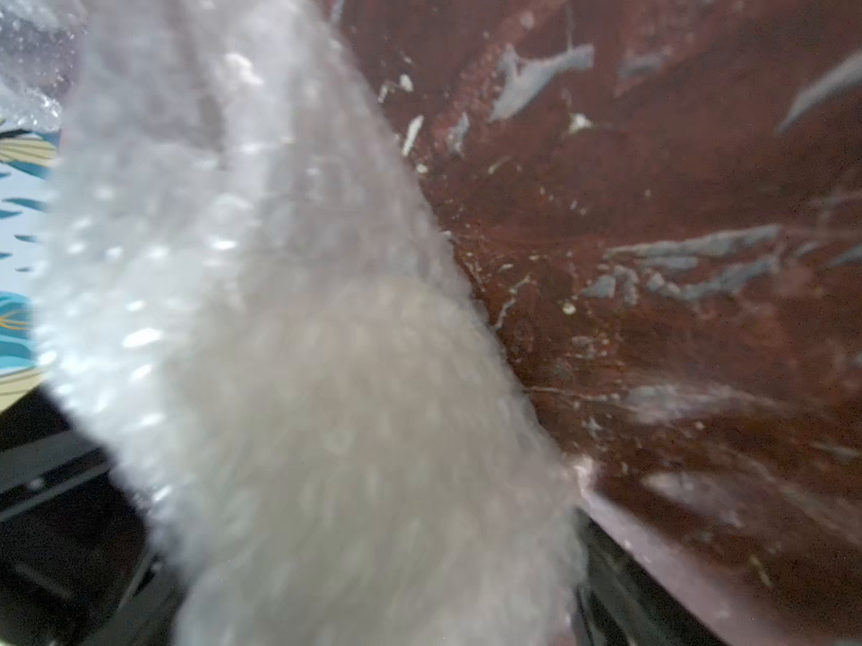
**Question:** Relative to the gripper's current aim, how far over and up or down is the bubble wrap at pixel column 1, row 48? Report lengths in millimeters.
**Answer:** left: 275 millimeters / up: 131 millimeters

**Question:** Does the TCP fall short of the bubble wrap at pixel column 1, row 48 after 130 millimeters along its heading? Write 1 for yes and 0 for no.
**Answer:** 1

